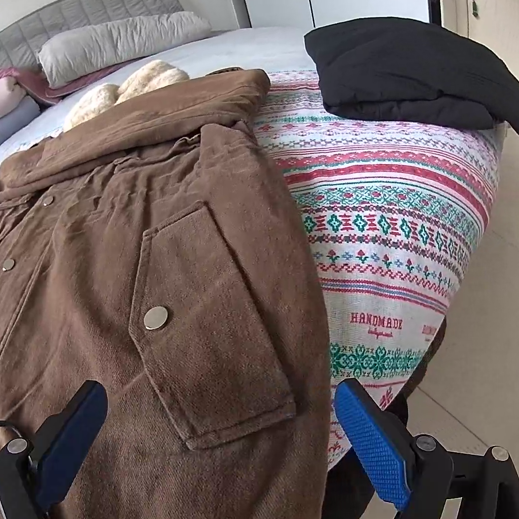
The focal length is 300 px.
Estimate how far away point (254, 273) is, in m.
0.161
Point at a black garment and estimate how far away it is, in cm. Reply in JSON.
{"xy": [380, 68], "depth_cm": 25.3}
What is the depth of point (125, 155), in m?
0.328
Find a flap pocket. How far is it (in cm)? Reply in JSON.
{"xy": [216, 374], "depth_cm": 13.7}
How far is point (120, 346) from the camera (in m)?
0.165
